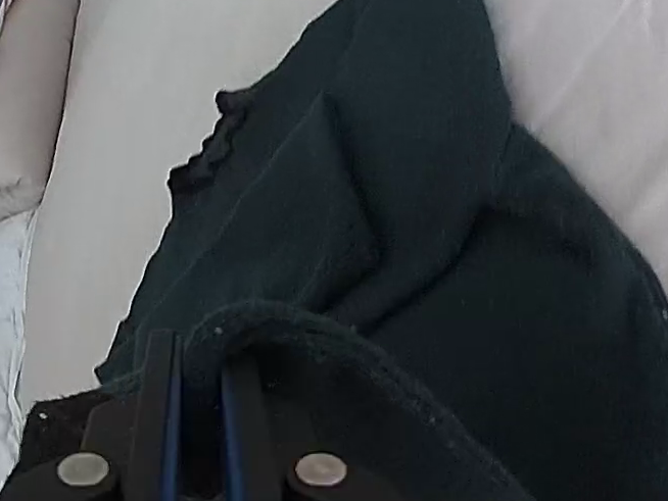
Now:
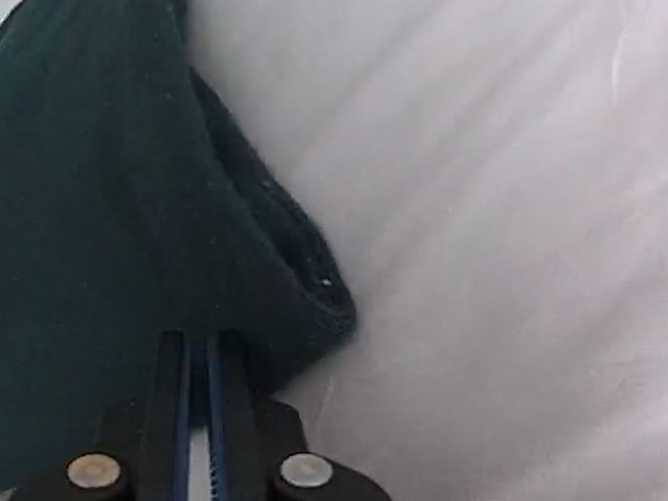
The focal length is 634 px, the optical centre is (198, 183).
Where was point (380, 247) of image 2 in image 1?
out of view
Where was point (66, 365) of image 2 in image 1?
[454, 381]
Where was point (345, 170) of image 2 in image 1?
out of view
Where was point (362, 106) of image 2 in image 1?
out of view
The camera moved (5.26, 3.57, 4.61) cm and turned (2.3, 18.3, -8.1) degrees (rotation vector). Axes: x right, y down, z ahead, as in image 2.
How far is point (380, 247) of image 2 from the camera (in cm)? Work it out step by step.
Match in image 1: out of view, so can't triangulate
Depth: about 12.2 cm
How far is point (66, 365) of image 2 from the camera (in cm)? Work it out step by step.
Match in image 1: (454, 381)
Lens distortion: too large to triangulate
Depth: about 18.4 cm
